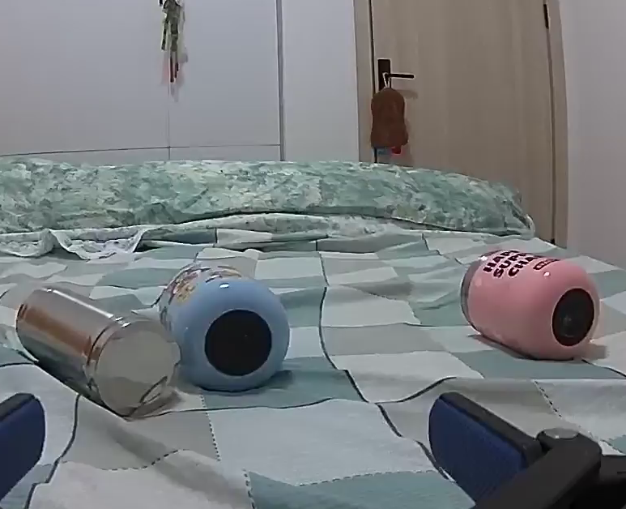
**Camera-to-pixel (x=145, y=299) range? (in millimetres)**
668 mm.

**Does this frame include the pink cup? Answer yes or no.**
Yes.

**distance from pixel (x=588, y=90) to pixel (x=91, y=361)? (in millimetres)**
2481 mm.

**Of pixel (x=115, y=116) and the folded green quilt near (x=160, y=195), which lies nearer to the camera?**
The folded green quilt near (x=160, y=195).

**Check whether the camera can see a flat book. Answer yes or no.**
No.

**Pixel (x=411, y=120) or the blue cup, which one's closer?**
The blue cup.

